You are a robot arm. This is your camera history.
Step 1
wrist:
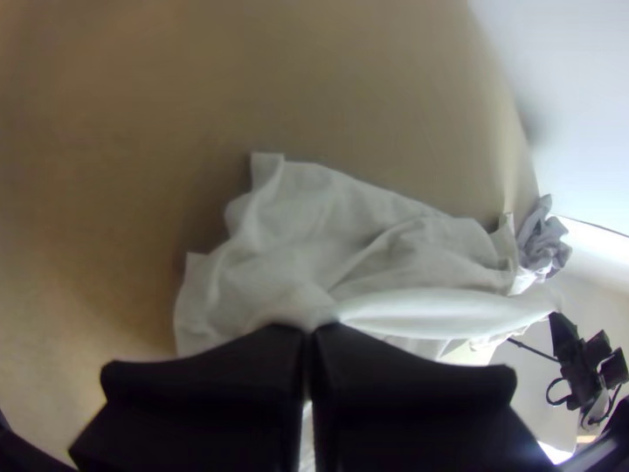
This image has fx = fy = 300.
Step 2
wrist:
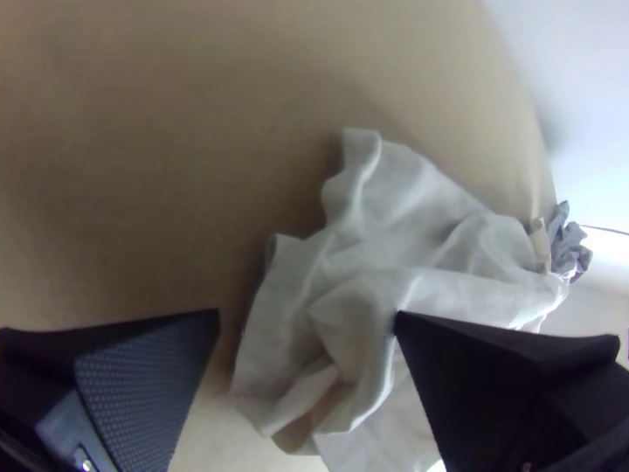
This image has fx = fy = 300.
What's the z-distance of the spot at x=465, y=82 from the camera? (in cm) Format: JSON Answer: {"estimate_cm": 23.4}
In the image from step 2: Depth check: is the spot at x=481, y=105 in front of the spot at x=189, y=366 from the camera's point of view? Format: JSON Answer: {"estimate": false}
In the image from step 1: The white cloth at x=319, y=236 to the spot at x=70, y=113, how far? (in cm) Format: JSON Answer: {"estimate_cm": 15.6}
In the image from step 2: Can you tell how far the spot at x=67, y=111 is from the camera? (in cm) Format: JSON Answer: {"estimate_cm": 7.6}
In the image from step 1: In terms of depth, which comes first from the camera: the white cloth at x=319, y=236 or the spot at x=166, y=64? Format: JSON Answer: {"estimate": "spot at x=166, y=64"}
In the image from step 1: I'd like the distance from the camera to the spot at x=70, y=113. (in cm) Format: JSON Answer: {"estimate_cm": 10.1}
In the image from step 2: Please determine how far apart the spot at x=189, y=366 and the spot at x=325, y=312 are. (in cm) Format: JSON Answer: {"estimate_cm": 5.1}
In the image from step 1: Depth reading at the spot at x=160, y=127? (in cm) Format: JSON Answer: {"estimate_cm": 13.2}
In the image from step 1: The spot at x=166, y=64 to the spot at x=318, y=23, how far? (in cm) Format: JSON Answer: {"estimate_cm": 10.7}
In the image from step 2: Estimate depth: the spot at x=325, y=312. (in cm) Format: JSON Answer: {"estimate_cm": 10.7}
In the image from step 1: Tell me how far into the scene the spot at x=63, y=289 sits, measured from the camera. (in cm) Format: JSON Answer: {"estimate_cm": 11.6}
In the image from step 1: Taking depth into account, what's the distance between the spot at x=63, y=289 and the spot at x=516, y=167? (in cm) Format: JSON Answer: {"estimate_cm": 65.4}
